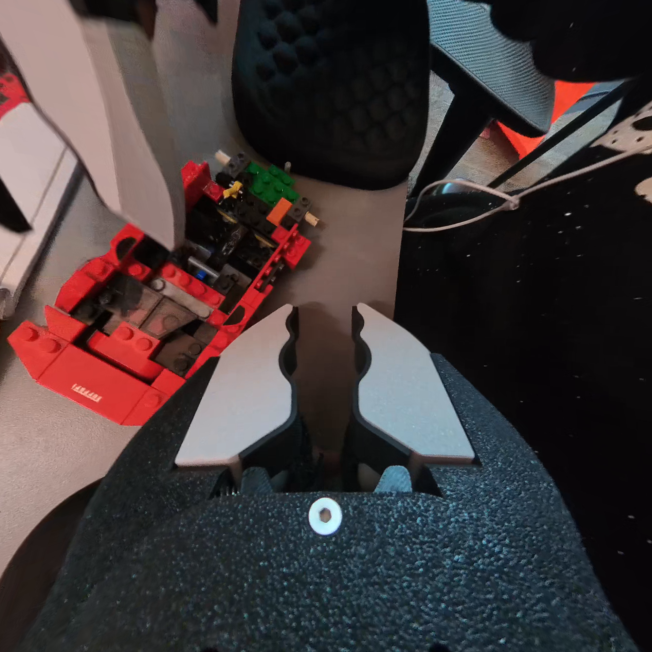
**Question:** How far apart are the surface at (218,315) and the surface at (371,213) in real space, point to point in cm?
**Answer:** 11.8 centimeters

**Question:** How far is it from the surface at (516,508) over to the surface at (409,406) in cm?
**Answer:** 2.9 centimeters

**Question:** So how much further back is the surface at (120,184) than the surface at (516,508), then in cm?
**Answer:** 2.0 centimeters

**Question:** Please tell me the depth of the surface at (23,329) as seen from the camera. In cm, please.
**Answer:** 9.7 centimeters

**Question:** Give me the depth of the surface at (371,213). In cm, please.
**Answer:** 17.9 centimeters

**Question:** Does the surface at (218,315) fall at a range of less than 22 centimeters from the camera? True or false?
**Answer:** true

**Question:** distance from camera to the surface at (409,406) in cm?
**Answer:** 7.5 centimeters

